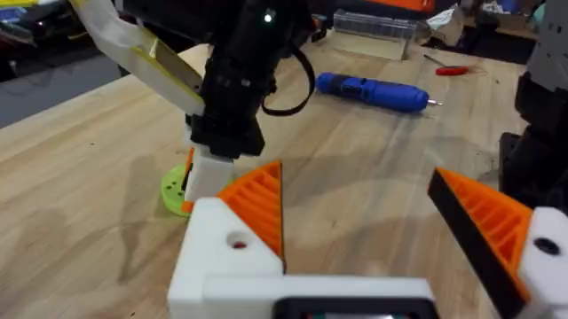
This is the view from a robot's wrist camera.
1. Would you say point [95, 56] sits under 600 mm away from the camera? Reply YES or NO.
NO
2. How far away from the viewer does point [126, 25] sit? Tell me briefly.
Roughly 242 mm.
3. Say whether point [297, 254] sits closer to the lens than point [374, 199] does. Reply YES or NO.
YES
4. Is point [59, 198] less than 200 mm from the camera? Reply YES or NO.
NO
